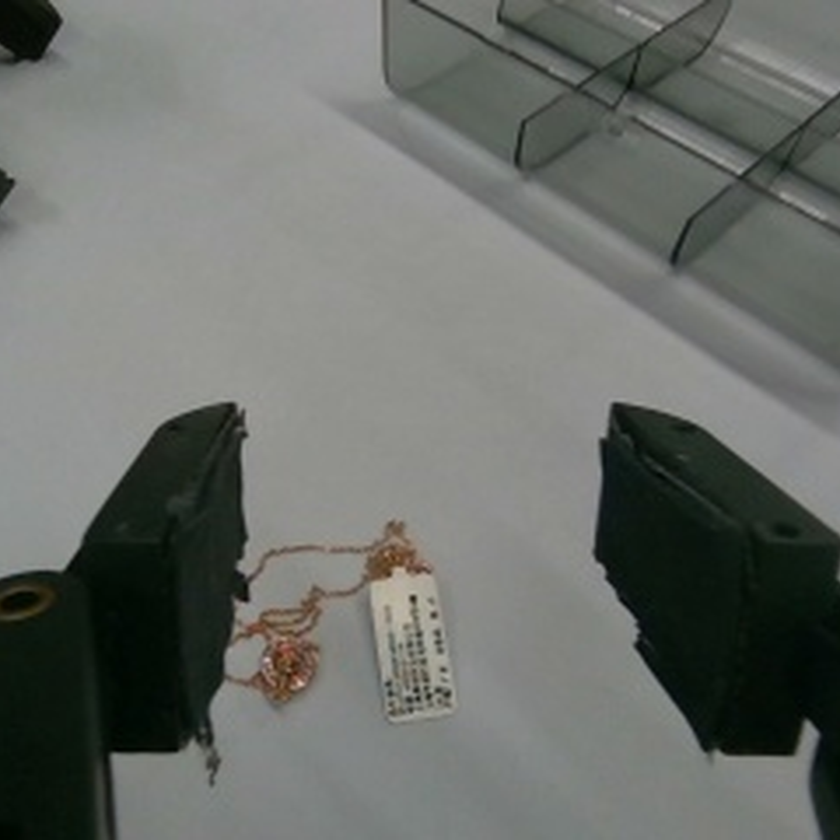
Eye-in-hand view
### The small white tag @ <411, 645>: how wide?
roughly 1.6 cm

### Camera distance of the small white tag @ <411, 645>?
roughly 16.8 cm

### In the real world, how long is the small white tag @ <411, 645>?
roughly 3.3 cm

